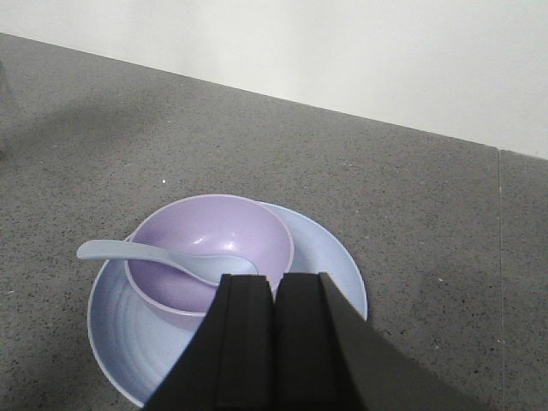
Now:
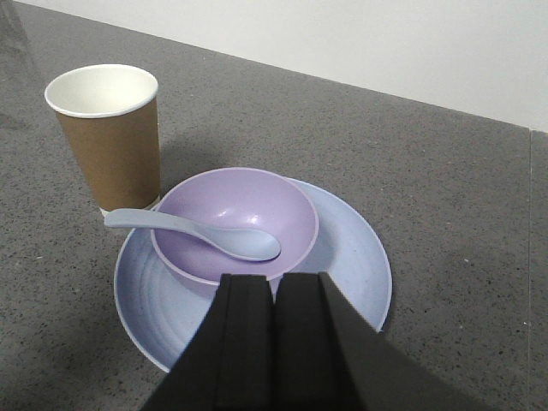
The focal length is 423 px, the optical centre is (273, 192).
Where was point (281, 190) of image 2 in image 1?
[256, 216]
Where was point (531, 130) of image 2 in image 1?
[499, 150]
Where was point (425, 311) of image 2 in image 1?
[401, 332]
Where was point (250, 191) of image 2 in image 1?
[226, 217]
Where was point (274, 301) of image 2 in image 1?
on the gripper
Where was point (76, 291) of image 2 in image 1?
[49, 325]
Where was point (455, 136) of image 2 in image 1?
[427, 157]
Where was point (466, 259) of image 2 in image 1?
[440, 279]
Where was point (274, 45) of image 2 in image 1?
[250, 71]
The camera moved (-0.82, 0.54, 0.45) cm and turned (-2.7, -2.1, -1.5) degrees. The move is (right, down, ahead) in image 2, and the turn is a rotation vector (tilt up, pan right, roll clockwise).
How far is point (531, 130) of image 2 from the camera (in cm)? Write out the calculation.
In image 1: (499, 150)
Lens distortion: small
With the camera's turn undone = (499, 150) rotated by (2.7, 2.1, 1.5) degrees = (522, 135)
Disparity in x = 522 - 531 = -9 px, too small to triangulate
Estimated depth ~ 59.9 cm
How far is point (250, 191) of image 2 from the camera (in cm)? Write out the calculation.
In image 1: (226, 217)
Lens distortion: small
With the camera's turn undone = (226, 217) rotated by (2.7, 2.1, 1.5) degrees = (241, 196)
Disparity in x = 241 - 250 = -9 px, too small to triangulate
Estimated depth ~ 40.3 cm
